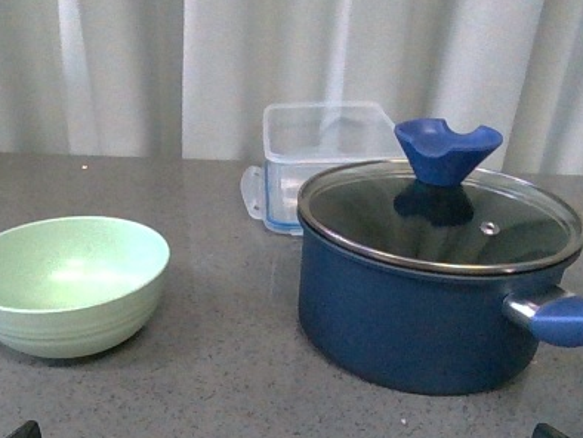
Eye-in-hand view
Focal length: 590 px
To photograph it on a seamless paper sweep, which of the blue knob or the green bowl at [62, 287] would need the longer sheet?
The green bowl.
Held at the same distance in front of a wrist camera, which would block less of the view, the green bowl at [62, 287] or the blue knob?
The blue knob.
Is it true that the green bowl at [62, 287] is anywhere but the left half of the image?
No.
